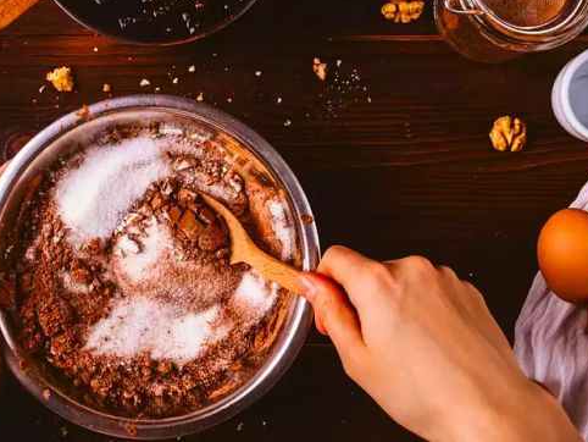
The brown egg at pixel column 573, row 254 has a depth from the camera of 63.1 cm.
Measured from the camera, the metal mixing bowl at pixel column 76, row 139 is 64.2 cm away.
